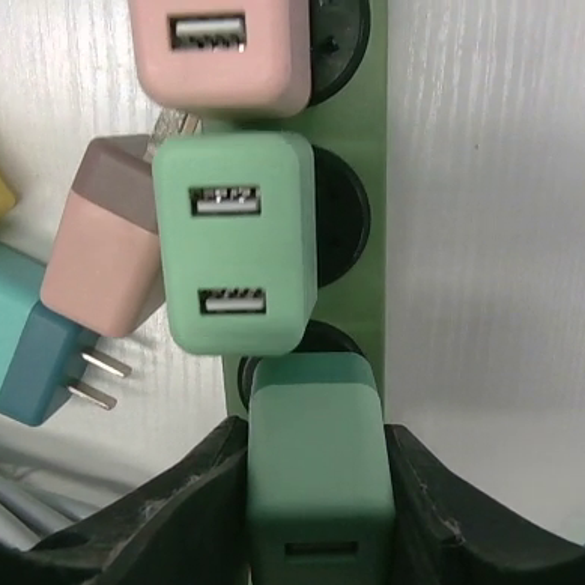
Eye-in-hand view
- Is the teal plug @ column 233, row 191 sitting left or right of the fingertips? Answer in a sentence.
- Measured against the claw, the teal plug @ column 233, row 191 lies left.
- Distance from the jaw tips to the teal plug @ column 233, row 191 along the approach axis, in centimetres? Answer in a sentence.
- The approach depth from the fingertips to the teal plug @ column 233, row 191 is about 0.7 centimetres.
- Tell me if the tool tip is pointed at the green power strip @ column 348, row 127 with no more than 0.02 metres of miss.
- No.
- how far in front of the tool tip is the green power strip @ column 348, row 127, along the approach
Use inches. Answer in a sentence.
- For the fingertips to be even with the green power strip @ column 348, row 127, the arm must advance 2.1 inches.
